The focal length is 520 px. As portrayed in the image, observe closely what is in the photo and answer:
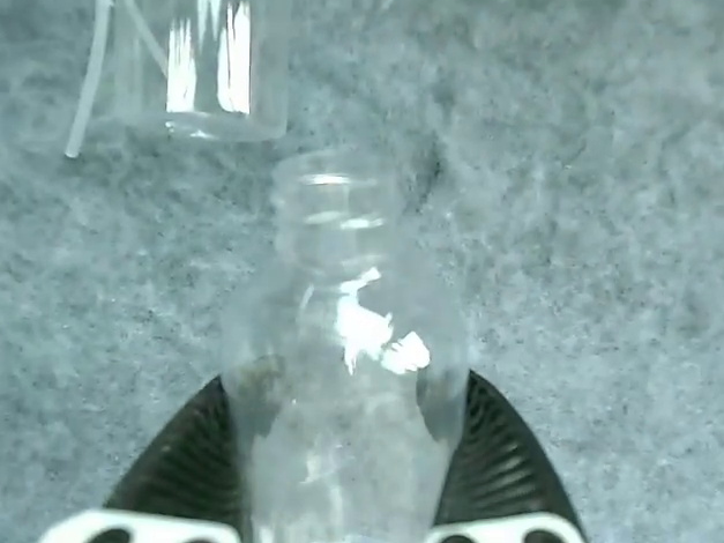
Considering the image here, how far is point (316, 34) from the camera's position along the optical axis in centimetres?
15.5

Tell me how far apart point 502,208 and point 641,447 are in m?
0.098

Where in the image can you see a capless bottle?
(338,305)

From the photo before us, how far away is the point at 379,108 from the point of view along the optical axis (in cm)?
15.8

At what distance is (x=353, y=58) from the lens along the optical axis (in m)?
0.156

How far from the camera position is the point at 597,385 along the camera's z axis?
0.176 meters

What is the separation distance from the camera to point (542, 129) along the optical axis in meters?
0.163

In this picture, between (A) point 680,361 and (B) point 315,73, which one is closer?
(B) point 315,73

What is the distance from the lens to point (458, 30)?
157 mm

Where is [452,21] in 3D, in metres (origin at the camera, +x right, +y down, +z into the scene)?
(0.027, -0.075, 0.157)

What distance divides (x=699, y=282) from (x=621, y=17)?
0.090m

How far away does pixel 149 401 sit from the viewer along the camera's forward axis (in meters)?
0.164

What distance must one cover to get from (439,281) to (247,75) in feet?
0.280

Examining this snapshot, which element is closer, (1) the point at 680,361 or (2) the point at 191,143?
(2) the point at 191,143

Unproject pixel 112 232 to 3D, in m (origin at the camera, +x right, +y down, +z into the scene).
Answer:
(-0.073, -0.011, 0.156)

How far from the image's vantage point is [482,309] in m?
0.169

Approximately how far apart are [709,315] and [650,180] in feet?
0.170
